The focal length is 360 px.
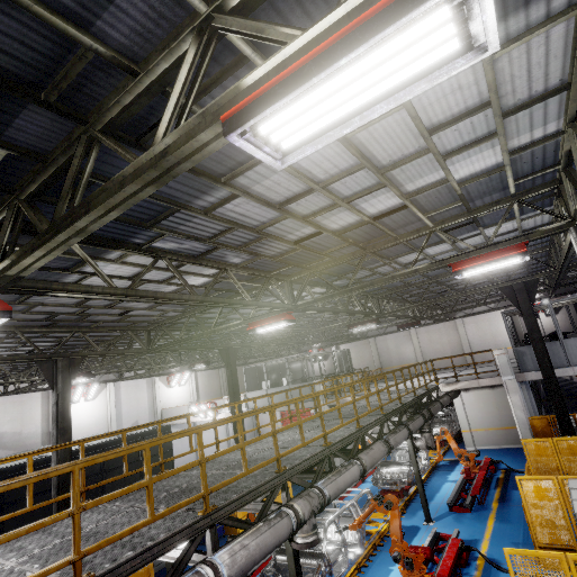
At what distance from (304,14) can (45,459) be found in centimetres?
1966

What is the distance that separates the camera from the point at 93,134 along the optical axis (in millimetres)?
3951

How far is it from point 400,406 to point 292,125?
13460 millimetres

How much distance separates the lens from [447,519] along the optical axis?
43.3ft

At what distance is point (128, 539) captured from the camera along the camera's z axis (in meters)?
5.49

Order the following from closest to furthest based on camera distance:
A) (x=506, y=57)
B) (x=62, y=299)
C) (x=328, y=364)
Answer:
(x=506, y=57), (x=62, y=299), (x=328, y=364)

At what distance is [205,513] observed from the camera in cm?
588

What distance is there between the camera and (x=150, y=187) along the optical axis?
3410mm

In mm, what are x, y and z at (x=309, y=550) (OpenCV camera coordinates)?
(612, 7243, 10113)

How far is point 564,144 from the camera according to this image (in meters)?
5.93

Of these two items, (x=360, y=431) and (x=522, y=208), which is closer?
(x=522, y=208)

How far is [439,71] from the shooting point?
2.11 m

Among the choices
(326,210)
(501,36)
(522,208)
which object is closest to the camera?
(501,36)

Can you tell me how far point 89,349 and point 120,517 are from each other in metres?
13.7

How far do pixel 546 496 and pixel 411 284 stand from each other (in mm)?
9276

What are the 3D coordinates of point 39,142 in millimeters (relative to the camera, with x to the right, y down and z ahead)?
(-2875, -1703, 4251)

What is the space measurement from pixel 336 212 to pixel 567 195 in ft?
15.7

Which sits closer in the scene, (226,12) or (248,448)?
(226,12)

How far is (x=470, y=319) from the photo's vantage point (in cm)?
2893

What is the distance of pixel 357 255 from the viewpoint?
10.3 metres

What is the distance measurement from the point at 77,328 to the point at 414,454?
13407 mm

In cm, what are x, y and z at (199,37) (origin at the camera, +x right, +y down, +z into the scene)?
(-75, -212, 302)

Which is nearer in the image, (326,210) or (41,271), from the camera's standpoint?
(326,210)
